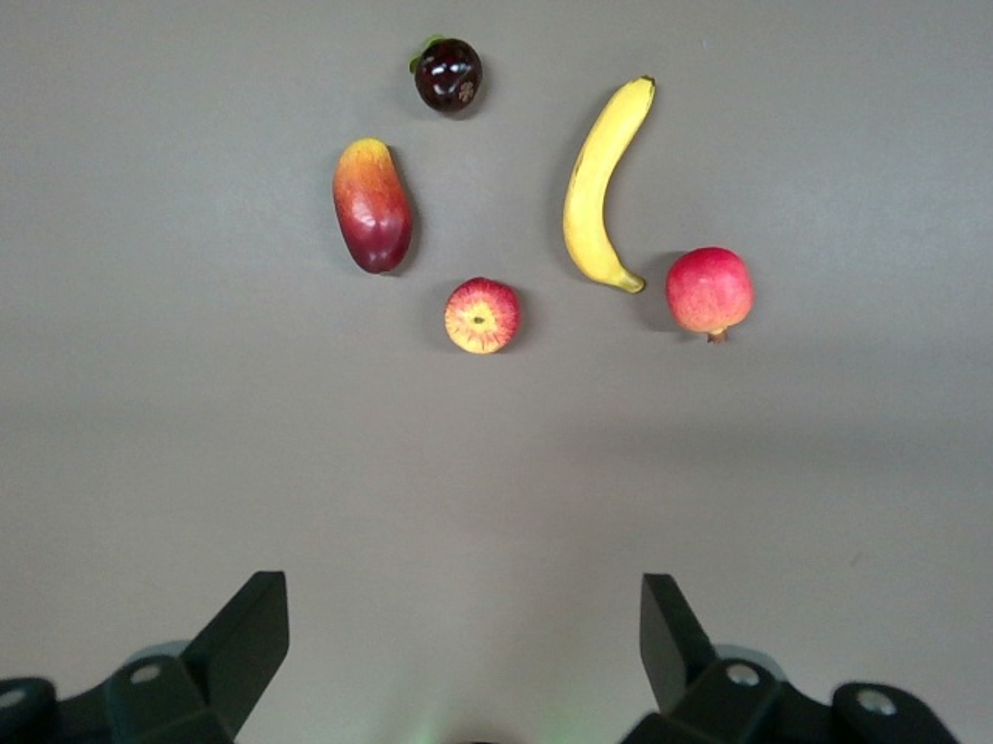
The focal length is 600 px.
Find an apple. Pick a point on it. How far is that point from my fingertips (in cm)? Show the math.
Where the fingertips would meet: at (463, 605), depth: about 16.4 cm
Apple: at (481, 309), depth: about 54.3 cm
Ahead = object depth - fingertip depth = 54.3 - 16.4 = 37.9 cm
Right of the fingertips: about -0.7 cm
Down from the fingertips: about -12.5 cm
Distance = sqrt(ahead^2 + right^2 + down^2) = sqrt(37.9^2 + (-0.7)^2 + (-12.5)^2) = 39.9 cm
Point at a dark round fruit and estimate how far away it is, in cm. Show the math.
Position in the image: (450, 68)
Opposite edges: (415, 75), (481, 75)
Size in pixels = 481 - 415 = 66 px
Actual size: about 5.9 cm
Distance = focal length * actual size / size in pixels = 600 * 5.9 / 66 = 53.6 cm
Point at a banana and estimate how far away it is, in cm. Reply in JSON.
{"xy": [618, 123], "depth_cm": 53.1}
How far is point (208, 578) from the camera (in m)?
0.68
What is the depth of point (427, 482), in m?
0.65
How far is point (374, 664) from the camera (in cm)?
69.2
